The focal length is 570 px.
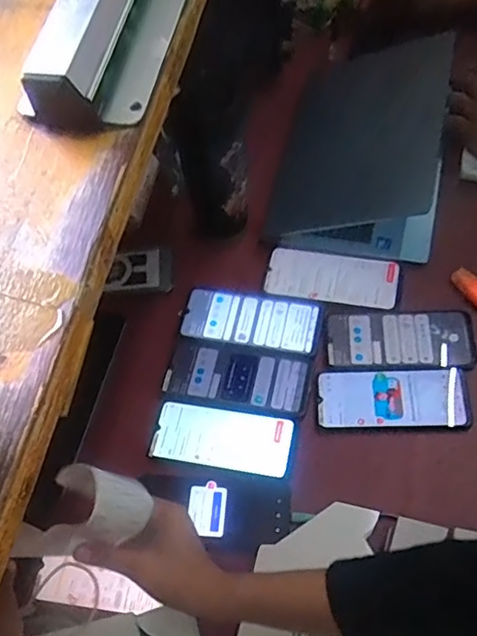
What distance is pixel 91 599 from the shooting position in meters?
0.529

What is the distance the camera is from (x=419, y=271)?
2.429 ft

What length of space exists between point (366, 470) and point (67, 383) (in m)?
0.483

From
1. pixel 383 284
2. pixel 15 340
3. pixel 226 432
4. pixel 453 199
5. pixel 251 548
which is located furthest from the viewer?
pixel 453 199

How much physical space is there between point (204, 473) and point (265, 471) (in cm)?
6.6

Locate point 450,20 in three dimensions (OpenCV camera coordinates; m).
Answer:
(0.326, -0.438, 1.010)

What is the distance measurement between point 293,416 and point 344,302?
6.66 inches

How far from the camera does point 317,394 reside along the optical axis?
649 millimetres

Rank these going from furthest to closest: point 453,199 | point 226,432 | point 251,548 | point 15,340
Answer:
point 453,199 > point 226,432 > point 251,548 > point 15,340

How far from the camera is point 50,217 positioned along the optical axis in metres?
0.234

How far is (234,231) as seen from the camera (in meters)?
0.781

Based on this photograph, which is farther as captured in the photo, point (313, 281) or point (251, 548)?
point (313, 281)

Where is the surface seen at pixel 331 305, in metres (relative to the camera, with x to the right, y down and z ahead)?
(0.114, -0.006, 0.721)

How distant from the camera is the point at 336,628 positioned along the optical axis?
414mm

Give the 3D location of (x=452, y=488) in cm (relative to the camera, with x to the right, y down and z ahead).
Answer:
(23.5, 19.0, 60.4)

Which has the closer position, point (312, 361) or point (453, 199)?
point (312, 361)

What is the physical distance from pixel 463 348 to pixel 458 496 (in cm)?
17.0

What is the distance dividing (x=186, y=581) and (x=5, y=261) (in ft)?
0.988

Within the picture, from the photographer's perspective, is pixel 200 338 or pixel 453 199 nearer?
pixel 200 338

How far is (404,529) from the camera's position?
520 millimetres

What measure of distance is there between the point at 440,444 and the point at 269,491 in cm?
19.6

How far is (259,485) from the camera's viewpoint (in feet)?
1.916

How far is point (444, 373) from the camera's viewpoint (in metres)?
0.650
